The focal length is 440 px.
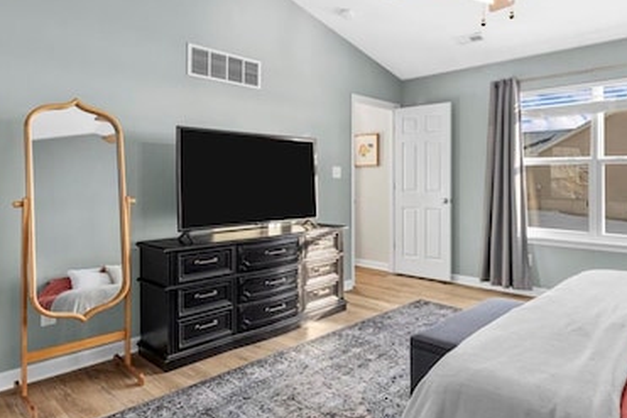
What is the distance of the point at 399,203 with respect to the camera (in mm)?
5475

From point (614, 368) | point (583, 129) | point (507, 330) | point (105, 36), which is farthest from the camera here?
point (583, 129)

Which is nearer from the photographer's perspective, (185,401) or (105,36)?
(185,401)

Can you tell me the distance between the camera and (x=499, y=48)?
13.8 ft

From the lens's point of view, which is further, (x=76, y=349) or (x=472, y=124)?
(x=472, y=124)

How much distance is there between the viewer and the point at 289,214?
398 centimetres

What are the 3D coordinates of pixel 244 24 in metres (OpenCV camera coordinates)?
(-0.58, -1.63, 3.89)

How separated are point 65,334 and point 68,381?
31 cm

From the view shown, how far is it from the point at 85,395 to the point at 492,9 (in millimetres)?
3088

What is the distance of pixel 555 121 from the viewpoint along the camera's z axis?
4164 millimetres

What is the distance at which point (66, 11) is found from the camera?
3052 millimetres

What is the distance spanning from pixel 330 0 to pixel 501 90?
1987mm

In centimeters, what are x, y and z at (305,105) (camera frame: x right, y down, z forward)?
(-5, -106, 445)

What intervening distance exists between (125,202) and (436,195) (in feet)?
10.9

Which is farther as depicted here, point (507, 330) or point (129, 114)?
point (129, 114)

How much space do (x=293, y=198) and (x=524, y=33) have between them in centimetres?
268

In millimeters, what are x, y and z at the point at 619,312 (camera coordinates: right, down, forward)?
(1338, 449, 1770)

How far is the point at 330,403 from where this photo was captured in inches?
99.1

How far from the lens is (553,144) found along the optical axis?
4.22m

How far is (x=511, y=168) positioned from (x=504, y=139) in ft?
1.04

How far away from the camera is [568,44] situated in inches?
152

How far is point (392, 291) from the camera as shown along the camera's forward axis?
477cm

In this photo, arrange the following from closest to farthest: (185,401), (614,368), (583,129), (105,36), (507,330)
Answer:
(614,368), (507,330), (185,401), (105,36), (583,129)
